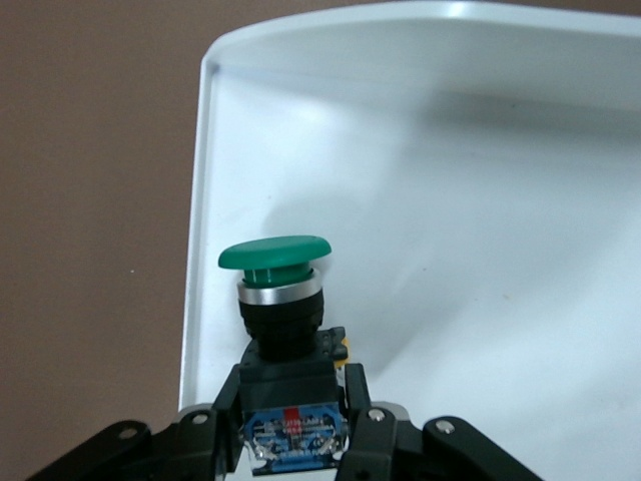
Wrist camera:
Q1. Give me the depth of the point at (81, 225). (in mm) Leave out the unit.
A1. 244

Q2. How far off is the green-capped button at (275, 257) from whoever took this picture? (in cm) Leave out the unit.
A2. 14.1

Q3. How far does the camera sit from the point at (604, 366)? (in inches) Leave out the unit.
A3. 8.1

